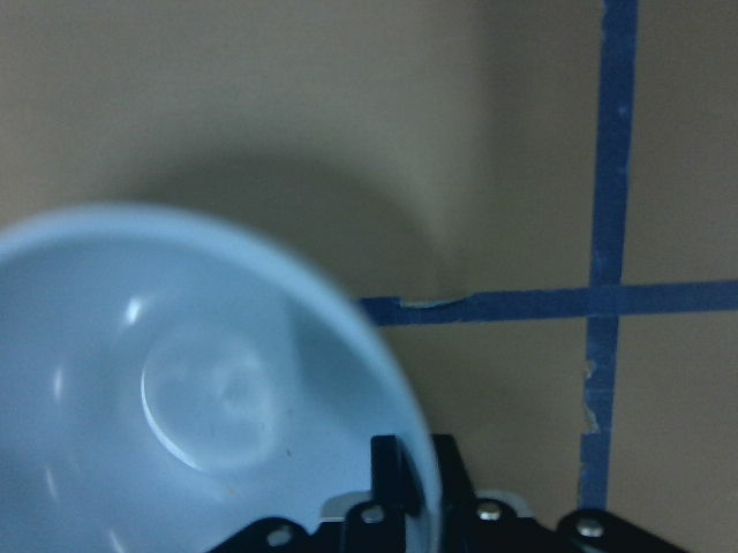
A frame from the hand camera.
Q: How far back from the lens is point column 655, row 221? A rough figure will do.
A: 0.16 m
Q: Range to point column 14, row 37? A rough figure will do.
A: 0.15 m
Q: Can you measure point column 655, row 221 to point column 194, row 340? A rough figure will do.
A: 0.15 m
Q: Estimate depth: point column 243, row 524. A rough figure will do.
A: 0.19 m
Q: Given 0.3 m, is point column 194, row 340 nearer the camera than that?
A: yes
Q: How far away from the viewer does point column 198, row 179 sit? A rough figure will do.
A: 0.16 m
